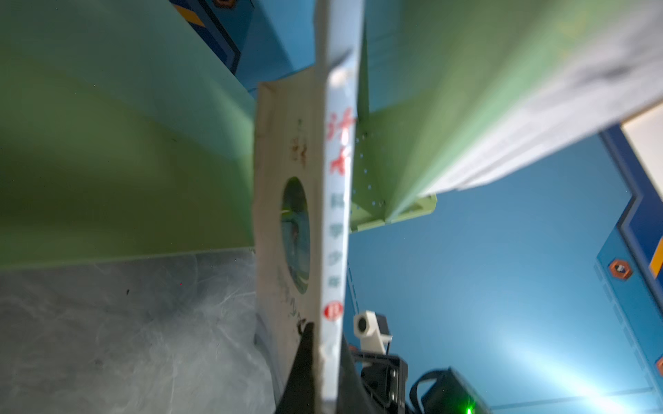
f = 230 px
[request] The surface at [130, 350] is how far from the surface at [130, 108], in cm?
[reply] 21.1 centimetres
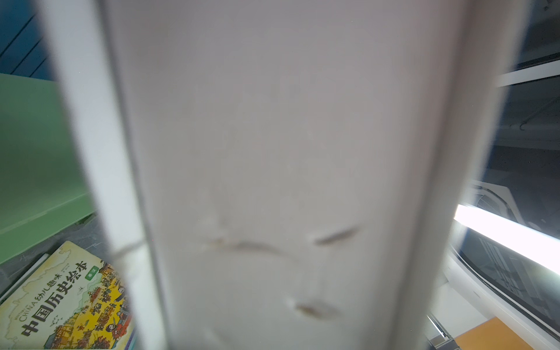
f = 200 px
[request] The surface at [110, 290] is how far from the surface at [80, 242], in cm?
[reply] 13.6 centimetres
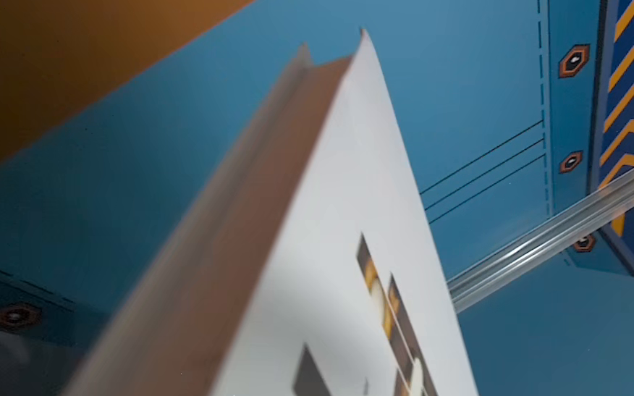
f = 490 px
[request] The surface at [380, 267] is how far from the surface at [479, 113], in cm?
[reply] 49.3 centimetres
